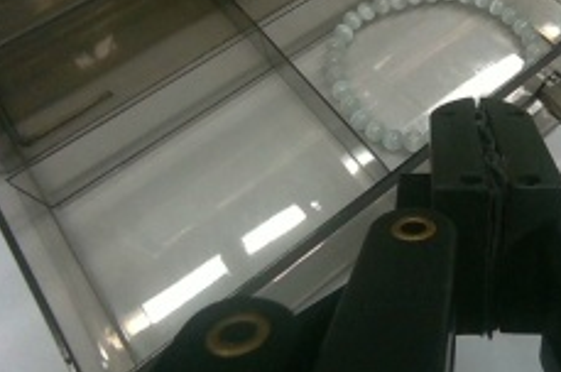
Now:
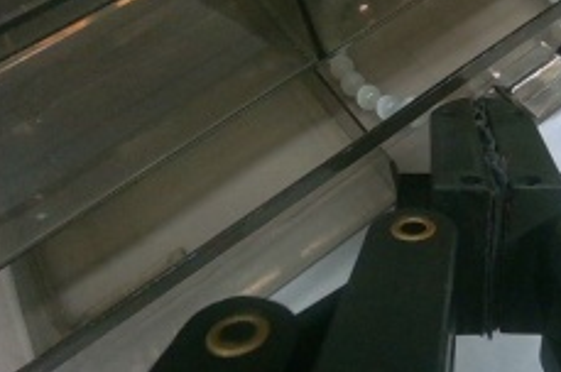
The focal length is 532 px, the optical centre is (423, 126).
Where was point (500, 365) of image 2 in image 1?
[326, 145]
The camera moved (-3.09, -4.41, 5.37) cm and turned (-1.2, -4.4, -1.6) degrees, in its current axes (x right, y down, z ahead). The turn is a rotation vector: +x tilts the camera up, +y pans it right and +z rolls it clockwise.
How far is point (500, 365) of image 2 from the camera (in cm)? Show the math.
Same point in image 1: (326, 145)
Lens distortion: small
With the camera's turn undone = (326, 145) rotated by (1.2, 4.4, 1.6) degrees = (367, 132)
Parallax in y = 132 − 365 = -233 px
Pixels from centre = 132 − 126 = 6 px
Depth = (focal length × move down − pixels from centre × move ahead) ÷ parallax = (532 × (-4.41) − 6 × 5.37) ÷ (-233) = (-2346.12 − 32.22) ÷ (-233) = -2378.34 ÷ (-233) = 10.2 cm
